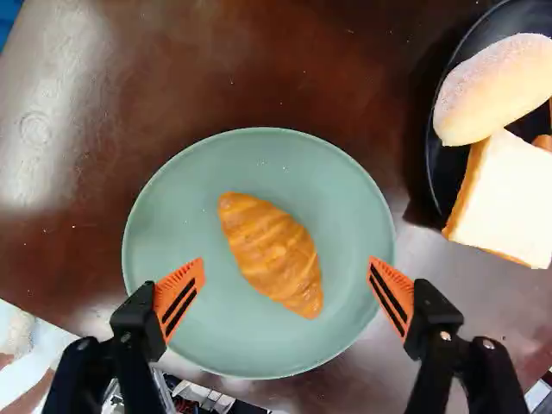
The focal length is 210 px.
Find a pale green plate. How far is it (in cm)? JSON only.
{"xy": [235, 332], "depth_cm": 22.1}
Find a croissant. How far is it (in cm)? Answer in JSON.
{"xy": [272, 247], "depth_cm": 16.2}
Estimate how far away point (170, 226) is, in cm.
18.9
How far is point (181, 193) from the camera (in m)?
0.18
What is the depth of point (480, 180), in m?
0.18
